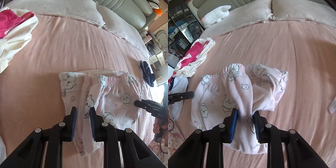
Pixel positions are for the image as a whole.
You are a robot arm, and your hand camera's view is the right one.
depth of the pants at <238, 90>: 12.0 cm.
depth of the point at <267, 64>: 18.6 cm.
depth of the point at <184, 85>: 28.3 cm.
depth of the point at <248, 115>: 10.5 cm.
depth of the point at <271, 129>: 6.8 cm.
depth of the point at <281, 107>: 13.6 cm.
